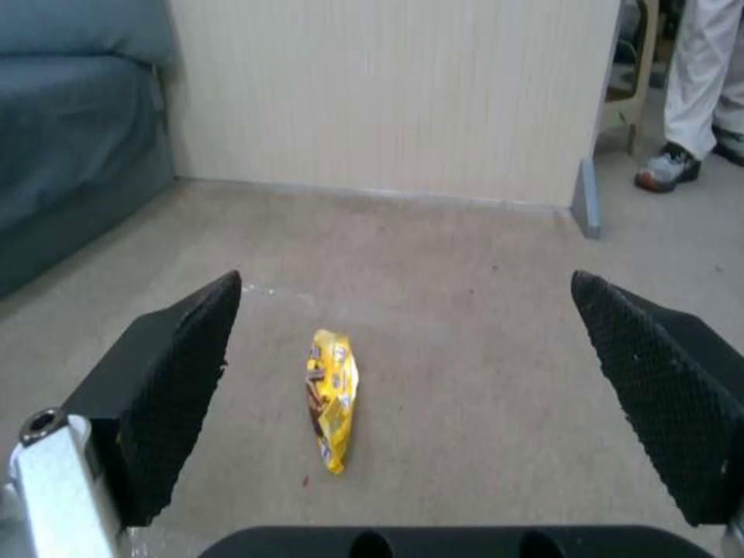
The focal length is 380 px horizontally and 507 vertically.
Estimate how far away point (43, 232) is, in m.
0.82
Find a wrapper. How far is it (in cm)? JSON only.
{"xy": [332, 395], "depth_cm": 53.6}
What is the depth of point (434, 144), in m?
1.04
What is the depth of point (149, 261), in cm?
88.5
